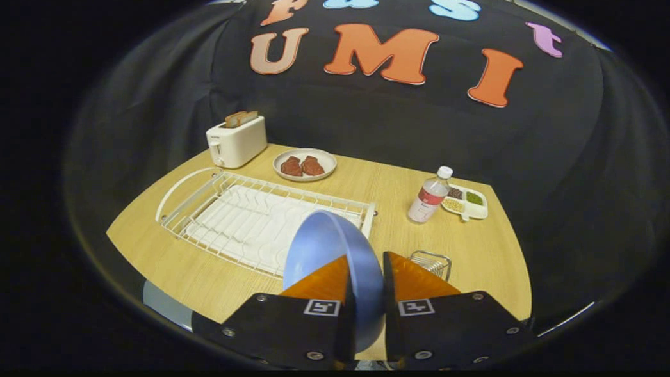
Query: Depth estimate for pixel x=254, y=127, please. (Unit: m) Roughly is fine.
Result: around 0.63 m
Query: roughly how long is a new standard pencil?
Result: a new pencil is about 19 cm long.
Query: Let me know the depth of the table seen at x=204, y=271. (Unit: m) Roughly is fine.
Result: around 0.35 m
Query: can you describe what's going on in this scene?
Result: a gripper is holding a blue, rounded dish over a light wooden table. on the table there's a white dish rack, a toaster with bread in it, a plate of brown food, a bottle and a small divided tray. behind it all is a dark cloth with colourful letters on it.
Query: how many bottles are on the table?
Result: there's just one bottle.
Query: does pixel x=416, y=224 sit further than 1 m away from the lens
Answer yes or no.
Result: no
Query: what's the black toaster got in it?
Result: the toaster's white, actually, and it's got bread in it.
Query: Which has the larger depth value, pixel x=467, y=153 or pixel x=236, y=109?
Result: pixel x=236, y=109
